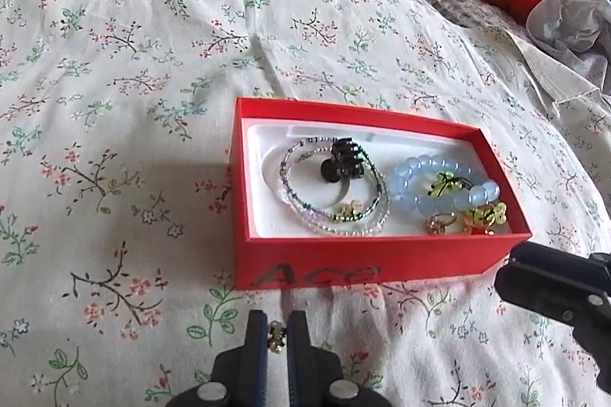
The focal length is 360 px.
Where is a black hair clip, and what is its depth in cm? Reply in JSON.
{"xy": [346, 163], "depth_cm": 18.6}
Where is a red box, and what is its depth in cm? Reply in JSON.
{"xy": [266, 262], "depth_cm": 16.3}
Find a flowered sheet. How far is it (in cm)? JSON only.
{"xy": [32, 233], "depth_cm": 18.2}
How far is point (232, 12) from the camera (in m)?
0.34
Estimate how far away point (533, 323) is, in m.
0.21
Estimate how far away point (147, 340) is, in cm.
16.9
